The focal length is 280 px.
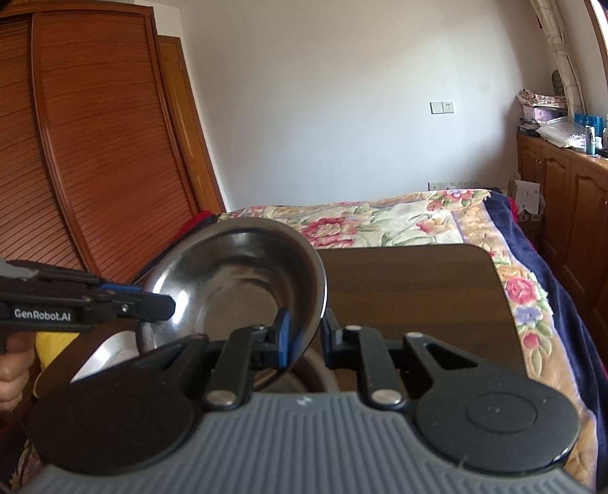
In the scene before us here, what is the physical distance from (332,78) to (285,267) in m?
1.995

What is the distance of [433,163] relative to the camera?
1.806 metres

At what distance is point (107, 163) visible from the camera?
2.891ft

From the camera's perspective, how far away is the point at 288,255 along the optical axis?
166mm

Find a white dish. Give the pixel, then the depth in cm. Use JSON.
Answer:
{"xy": [102, 355], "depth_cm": 28.6}

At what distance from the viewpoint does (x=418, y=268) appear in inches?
14.16

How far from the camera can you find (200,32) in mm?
1755

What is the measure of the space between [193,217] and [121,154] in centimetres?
53.0

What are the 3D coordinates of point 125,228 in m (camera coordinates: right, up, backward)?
(-0.741, 0.084, -0.981)

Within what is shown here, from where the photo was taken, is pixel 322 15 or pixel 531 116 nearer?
pixel 531 116

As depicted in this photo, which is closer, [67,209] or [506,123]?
[67,209]

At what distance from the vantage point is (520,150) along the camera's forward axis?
1.465 metres

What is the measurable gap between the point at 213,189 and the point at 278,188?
22.89 inches

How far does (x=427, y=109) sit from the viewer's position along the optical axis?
1.638 metres

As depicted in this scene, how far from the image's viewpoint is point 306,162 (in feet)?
6.890

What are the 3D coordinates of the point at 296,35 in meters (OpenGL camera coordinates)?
(-0.069, 1.559, -1.626)

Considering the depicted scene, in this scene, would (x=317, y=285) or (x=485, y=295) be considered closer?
(x=317, y=285)

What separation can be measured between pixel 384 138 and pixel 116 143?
1669mm

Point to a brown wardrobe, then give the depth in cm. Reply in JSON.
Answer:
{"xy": [75, 151], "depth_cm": 73.0}
